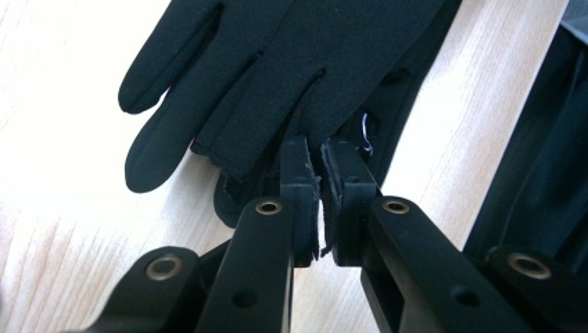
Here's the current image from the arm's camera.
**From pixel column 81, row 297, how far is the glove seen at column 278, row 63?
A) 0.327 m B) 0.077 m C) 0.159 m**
C) 0.159 m

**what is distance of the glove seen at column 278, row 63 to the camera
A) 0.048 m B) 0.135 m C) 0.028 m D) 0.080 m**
B) 0.135 m

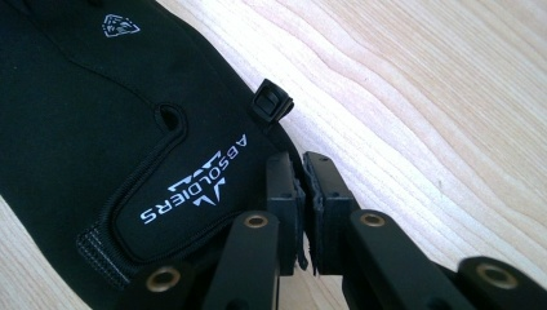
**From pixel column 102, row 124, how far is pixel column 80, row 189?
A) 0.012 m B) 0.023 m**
B) 0.023 m

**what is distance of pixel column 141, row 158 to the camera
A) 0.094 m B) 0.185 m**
A) 0.094 m

